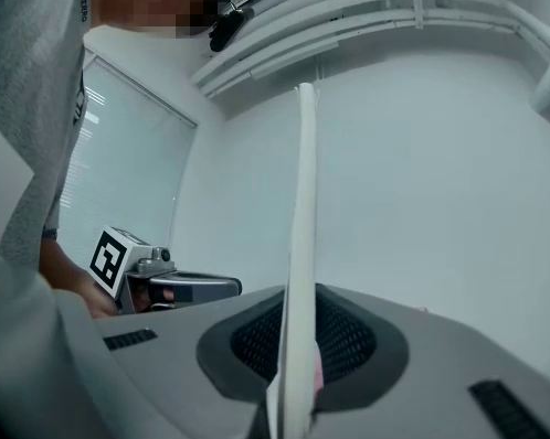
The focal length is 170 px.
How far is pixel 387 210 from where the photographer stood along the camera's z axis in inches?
24.80

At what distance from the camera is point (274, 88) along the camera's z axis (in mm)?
1233

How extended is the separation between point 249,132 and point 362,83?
922 millimetres

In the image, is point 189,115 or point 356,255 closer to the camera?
point 356,255

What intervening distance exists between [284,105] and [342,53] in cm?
66.6

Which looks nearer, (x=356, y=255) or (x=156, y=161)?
(x=356, y=255)

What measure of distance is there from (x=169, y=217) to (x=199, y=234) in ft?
0.857

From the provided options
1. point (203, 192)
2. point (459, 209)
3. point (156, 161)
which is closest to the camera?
point (459, 209)

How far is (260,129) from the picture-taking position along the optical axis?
1.193m

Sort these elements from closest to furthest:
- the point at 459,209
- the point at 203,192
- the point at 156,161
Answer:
the point at 459,209, the point at 156,161, the point at 203,192

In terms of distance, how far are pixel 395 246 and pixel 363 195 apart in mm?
272

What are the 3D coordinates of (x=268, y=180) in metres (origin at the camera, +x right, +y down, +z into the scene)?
(-0.042, -0.246, 1.038)

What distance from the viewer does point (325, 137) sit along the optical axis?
854 mm

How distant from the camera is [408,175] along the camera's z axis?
58.8cm

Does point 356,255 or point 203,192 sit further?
point 203,192

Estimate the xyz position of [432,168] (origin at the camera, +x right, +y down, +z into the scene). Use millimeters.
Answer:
(698, -222, 523)

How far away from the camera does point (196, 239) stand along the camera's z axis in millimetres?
1296

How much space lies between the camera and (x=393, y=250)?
59.4 centimetres

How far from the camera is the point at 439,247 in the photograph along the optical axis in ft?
1.601

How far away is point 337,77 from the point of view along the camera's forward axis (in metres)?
0.875

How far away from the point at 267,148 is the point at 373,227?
85.5cm

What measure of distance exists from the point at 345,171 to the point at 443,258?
0.609 m

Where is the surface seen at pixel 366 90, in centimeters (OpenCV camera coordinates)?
(52.4, -77.8, 73.5)
